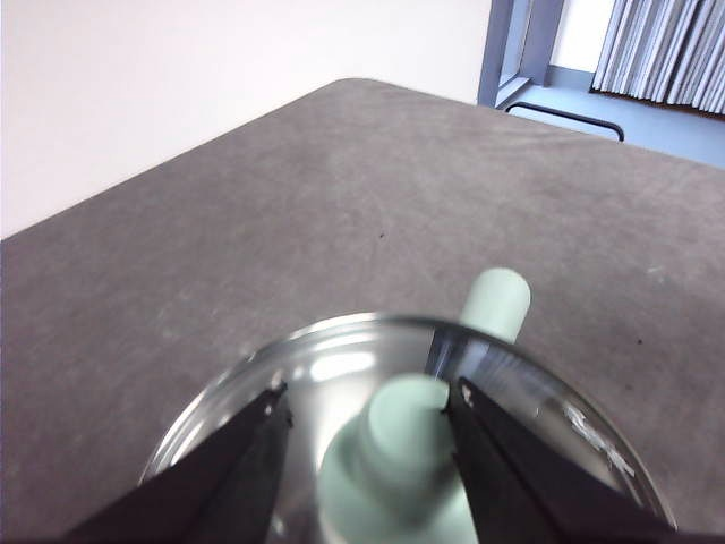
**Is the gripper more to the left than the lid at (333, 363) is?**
No.

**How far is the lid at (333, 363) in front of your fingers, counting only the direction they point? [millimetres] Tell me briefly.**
Estimated 82 mm.

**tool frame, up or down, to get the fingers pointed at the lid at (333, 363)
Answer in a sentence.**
You'd move down.

